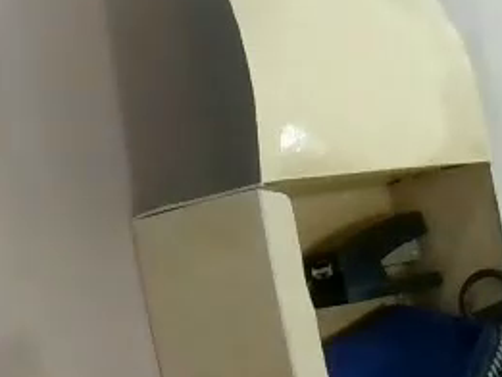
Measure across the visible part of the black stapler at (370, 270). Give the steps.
Physical size ≈ 4.8 cm
Edges: (359, 225), (378, 298)
Size in pixels = √((378 - 359)² + (298 - 225)²) = 75 px
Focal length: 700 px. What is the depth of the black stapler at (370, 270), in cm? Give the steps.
Distance = focal length · physical size / size in pixels = 700 · 4.8 / 75 = 44.8 cm
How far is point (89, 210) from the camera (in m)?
0.306
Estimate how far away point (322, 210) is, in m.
0.441
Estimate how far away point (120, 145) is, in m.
0.324
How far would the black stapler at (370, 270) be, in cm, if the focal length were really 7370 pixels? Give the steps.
Distance = focal length · physical size / size in pixels = 7370 · 4.8 / 75 = 471.7 cm
